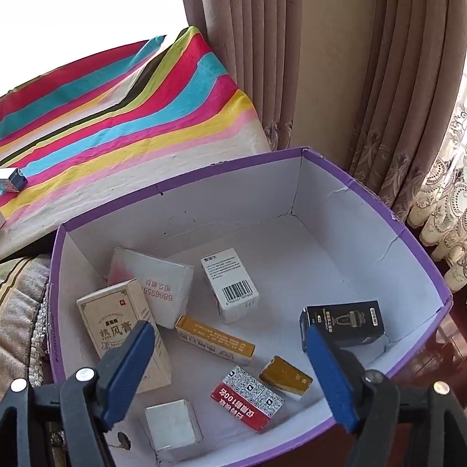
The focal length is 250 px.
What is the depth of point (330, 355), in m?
0.086
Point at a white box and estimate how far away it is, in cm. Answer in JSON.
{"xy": [232, 287], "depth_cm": 25.3}
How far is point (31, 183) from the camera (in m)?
0.281
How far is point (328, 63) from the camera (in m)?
0.546
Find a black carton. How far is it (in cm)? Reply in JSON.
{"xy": [351, 324], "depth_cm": 22.4}
